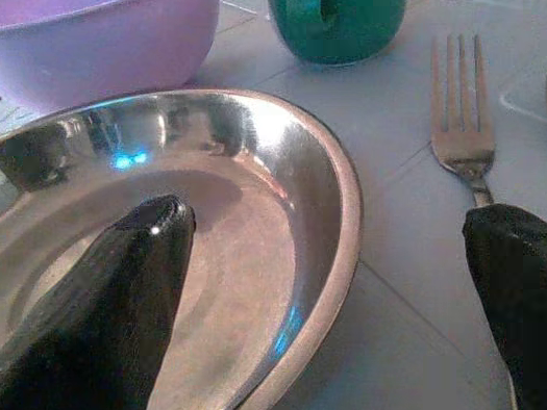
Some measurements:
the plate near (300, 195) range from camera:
5.7 inches
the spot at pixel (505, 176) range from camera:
5.8 inches
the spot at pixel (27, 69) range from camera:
7.2 inches
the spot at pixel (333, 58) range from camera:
8.8 inches
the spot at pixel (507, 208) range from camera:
3.5 inches
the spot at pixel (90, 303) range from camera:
2.4 inches
